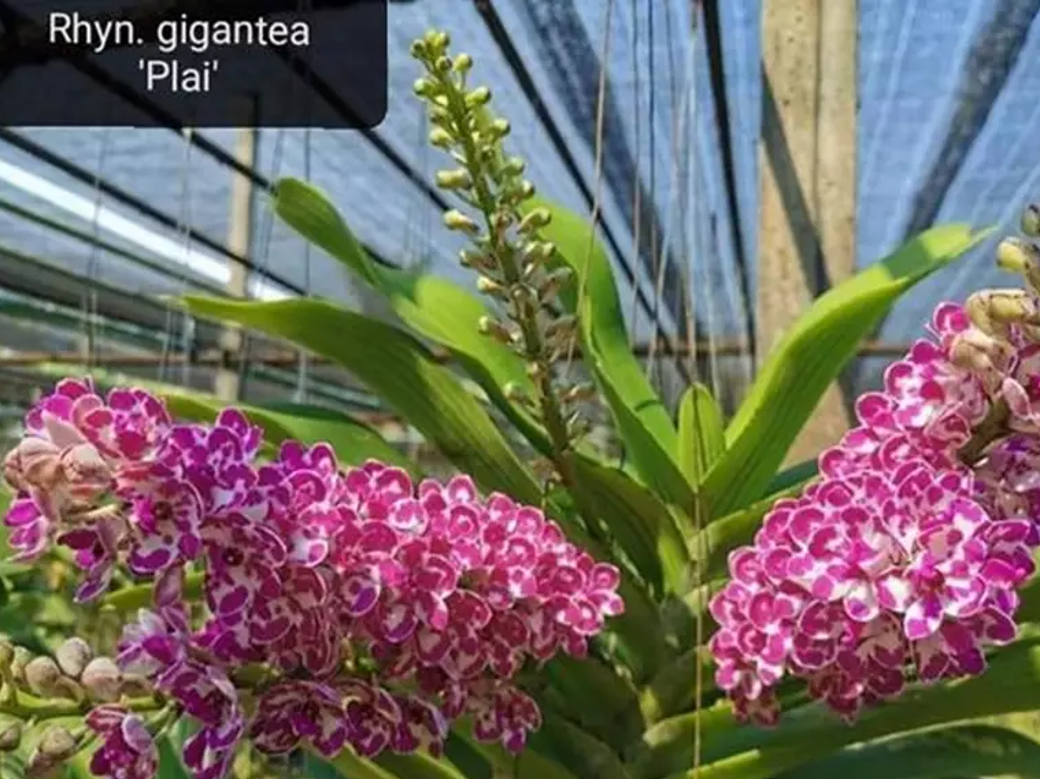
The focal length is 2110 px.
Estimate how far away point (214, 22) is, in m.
1.680
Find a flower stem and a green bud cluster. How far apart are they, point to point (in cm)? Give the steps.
Flower stem: at (522, 312), depth ~ 102.0 cm
Green bud cluster: at (502, 237), depth ~ 100.9 cm
Difference in the image plane ~ 3.7 cm
Depth difference = 102.0 - 100.9 = 1.1 cm
Distance = sqrt(difference in the image plane**2 + depth difference**2) = sqrt(3.7**2 + 1.1**2) = 3.9 cm
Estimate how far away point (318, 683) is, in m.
0.985
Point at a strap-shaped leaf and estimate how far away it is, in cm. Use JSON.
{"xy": [392, 379], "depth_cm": 112.7}
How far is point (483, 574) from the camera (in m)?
1.011
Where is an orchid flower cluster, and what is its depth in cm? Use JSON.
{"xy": [281, 589], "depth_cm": 97.2}
